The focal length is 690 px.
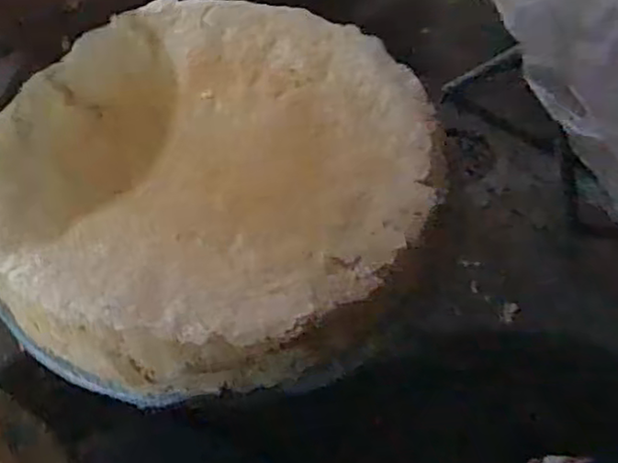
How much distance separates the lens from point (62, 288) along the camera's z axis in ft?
2.553

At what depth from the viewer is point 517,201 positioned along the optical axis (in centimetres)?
152.1

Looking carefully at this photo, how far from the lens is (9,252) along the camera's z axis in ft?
2.640

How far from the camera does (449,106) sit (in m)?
1.666

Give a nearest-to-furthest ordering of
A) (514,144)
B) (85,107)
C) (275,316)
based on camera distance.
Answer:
(275,316) → (85,107) → (514,144)

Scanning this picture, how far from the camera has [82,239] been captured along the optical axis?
2.701 feet

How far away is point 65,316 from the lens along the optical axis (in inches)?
30.14

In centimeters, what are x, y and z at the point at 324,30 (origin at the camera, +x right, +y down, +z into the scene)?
(2.2, -30.2, 103.8)

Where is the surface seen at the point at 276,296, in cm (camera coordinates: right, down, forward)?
(-3.8, 7.3, 79.4)

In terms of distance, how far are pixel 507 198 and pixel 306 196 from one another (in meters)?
0.786

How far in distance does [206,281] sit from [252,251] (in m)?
0.070

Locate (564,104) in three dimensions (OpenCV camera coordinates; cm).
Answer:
(33.7, -17.1, 97.3)

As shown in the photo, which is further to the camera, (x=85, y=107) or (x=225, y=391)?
(x=85, y=107)

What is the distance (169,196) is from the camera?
0.892 metres

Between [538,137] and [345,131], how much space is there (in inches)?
23.46

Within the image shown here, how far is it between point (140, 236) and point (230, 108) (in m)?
0.257

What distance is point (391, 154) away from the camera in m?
0.911

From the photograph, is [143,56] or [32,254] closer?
[32,254]

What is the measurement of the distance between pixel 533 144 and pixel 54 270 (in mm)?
979

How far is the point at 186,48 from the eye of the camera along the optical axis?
3.443ft

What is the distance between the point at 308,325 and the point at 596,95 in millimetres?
461

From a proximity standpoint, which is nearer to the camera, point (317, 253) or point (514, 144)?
point (317, 253)

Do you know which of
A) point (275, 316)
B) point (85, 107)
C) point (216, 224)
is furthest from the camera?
point (85, 107)
